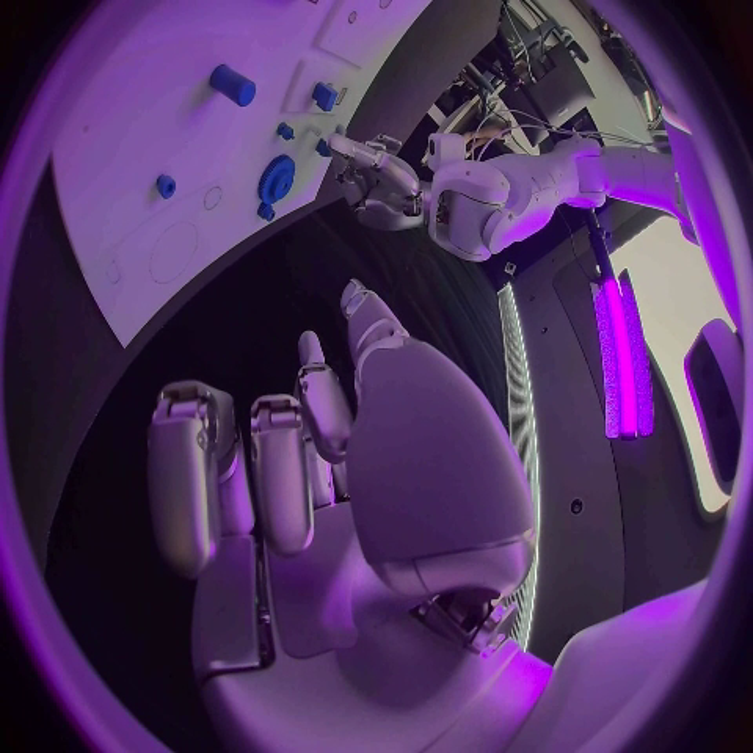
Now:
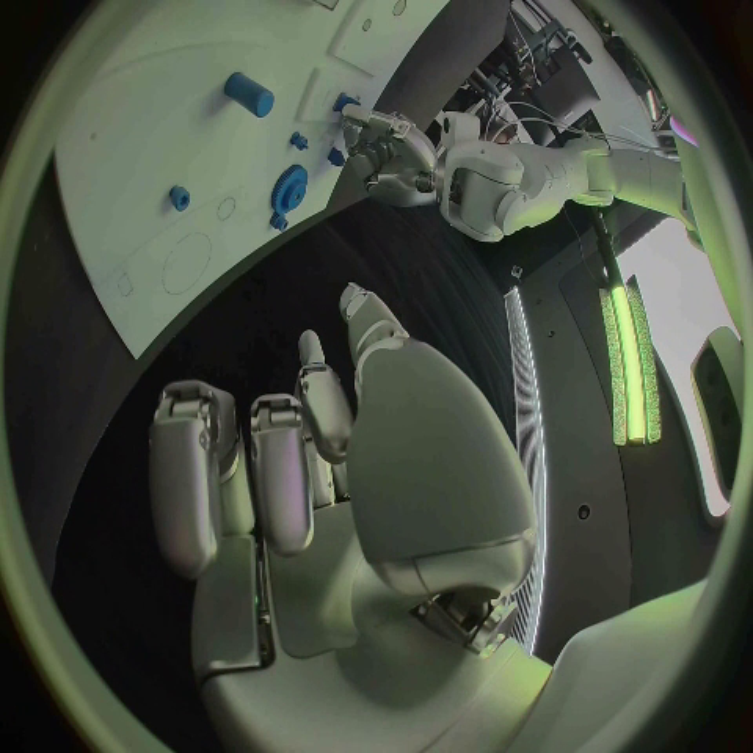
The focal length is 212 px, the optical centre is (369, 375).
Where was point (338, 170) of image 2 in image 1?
[326, 161]
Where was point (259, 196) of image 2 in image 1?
[246, 186]
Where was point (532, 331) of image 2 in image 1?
[525, 328]
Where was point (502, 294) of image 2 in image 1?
[496, 290]
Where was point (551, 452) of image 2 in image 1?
[543, 443]
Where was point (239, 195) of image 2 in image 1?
[225, 184]
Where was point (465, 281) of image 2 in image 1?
[458, 277]
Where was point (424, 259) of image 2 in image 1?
[416, 254]
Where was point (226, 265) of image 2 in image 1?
[214, 255]
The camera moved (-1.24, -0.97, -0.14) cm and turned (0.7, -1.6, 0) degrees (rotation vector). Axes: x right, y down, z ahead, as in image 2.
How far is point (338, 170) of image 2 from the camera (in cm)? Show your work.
Match in image 1: (326, 161)
Lens distortion: too large to triangulate
Depth ≈ 32.8 cm
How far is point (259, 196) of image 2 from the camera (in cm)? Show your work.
Match in image 1: (246, 186)
Lens distortion: too large to triangulate
Depth ≈ 21.2 cm
